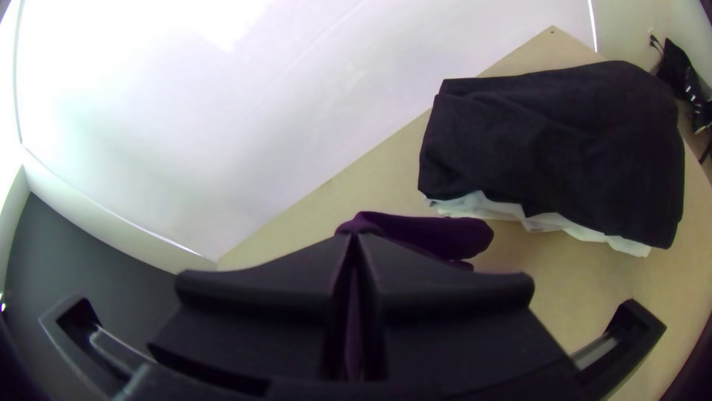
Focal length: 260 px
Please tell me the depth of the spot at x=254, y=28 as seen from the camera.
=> I'd say 42.2 centimeters.
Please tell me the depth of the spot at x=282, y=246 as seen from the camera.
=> I'd say 57.9 centimeters.
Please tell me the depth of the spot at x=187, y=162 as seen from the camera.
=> I'd say 63.7 centimeters.
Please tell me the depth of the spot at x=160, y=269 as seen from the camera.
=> I'd say 125.7 centimeters.
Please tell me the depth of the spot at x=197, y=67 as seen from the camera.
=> I'd say 45.2 centimeters.
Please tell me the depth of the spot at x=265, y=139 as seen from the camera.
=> I'd say 62.9 centimeters.
